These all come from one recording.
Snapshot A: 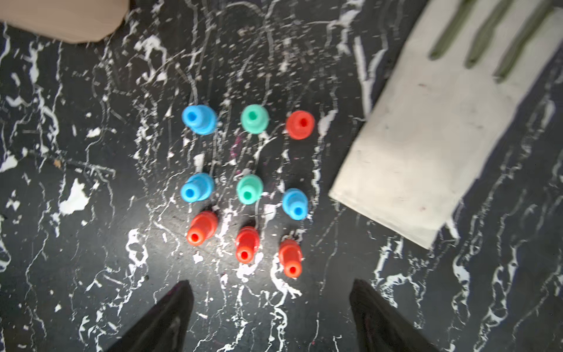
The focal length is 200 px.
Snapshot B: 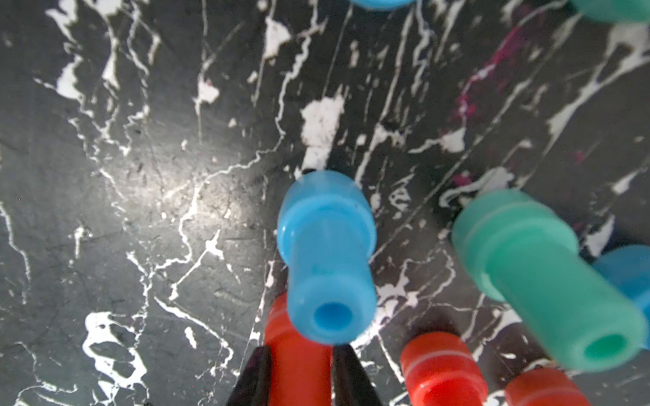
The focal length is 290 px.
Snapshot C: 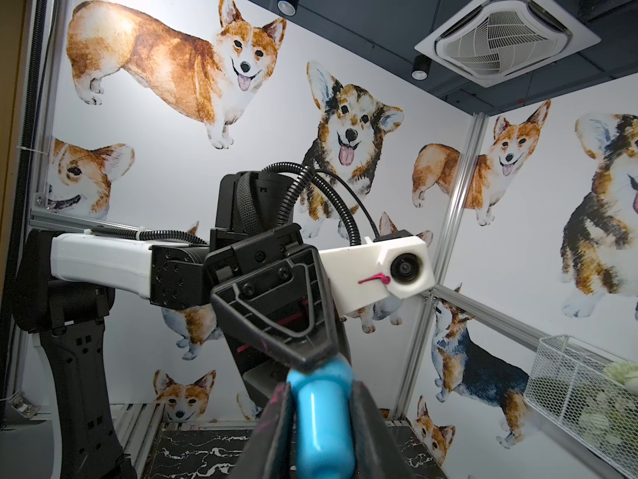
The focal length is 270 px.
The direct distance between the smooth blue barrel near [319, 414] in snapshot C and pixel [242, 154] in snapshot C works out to sixty-three centimetres.
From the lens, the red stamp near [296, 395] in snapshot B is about eight centimetres away.
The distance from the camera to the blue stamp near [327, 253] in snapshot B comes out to six centimetres.
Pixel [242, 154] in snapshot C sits sixty-four centimetres from the camera.
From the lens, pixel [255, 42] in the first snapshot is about twenty centimetres away.
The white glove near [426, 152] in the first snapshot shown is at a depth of twenty-one centimetres.
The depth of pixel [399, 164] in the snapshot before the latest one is nine centimetres.
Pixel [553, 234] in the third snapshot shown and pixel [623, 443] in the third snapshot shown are thirty-seven centimetres apart.
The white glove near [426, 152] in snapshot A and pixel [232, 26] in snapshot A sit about twenty-three centimetres from each other.
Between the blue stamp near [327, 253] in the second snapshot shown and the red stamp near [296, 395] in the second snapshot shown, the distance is four centimetres.
